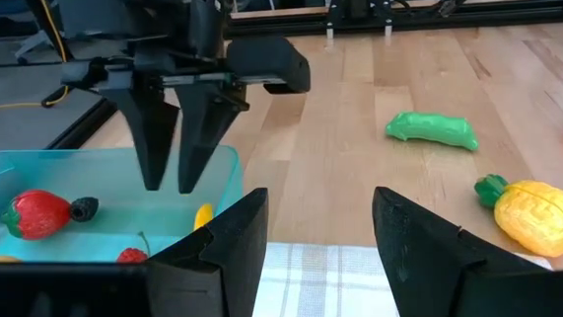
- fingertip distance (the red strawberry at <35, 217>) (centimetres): 29.5
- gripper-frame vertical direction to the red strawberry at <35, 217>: down
